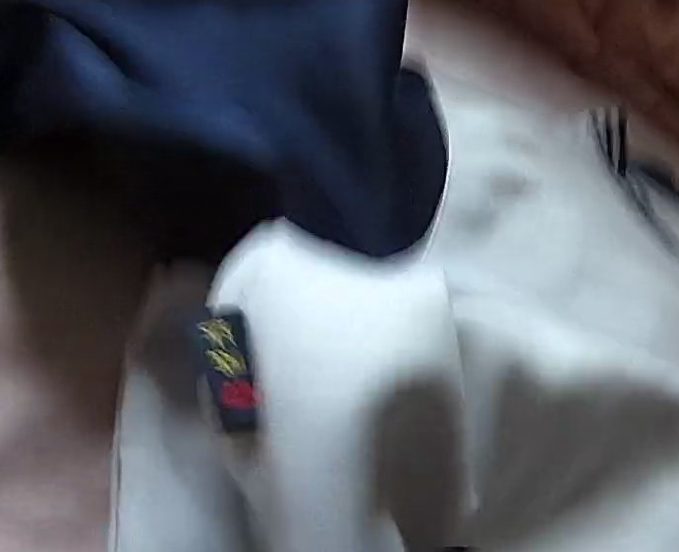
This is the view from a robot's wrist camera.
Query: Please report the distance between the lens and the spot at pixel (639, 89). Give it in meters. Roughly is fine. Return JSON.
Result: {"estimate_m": 0.57}
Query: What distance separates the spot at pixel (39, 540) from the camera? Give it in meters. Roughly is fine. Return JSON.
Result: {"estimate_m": 0.10}
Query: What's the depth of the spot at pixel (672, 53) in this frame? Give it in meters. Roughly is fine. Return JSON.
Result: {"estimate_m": 0.56}
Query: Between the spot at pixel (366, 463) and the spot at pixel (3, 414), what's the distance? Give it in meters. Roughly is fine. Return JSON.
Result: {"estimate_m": 0.08}
